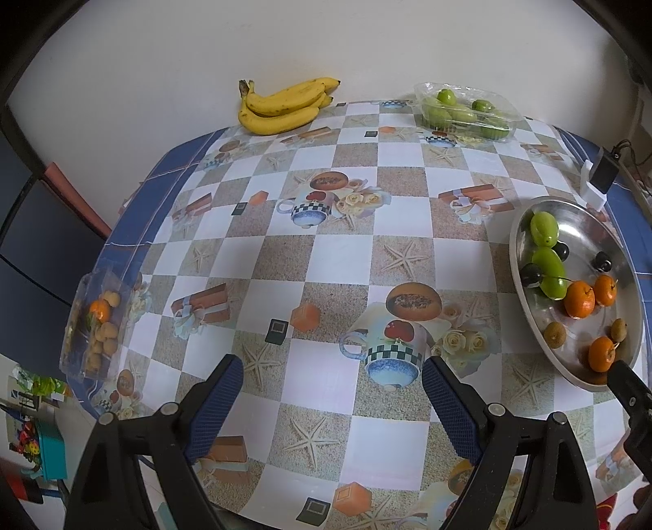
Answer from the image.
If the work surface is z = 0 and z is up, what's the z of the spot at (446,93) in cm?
4.6 cm
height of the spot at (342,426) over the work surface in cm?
0.0 cm
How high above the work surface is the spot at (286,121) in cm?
2.2 cm
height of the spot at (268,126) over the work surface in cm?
2.2 cm
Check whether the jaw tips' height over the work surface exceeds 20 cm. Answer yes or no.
No
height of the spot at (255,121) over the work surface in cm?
3.6 cm
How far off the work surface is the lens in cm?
21.9 cm
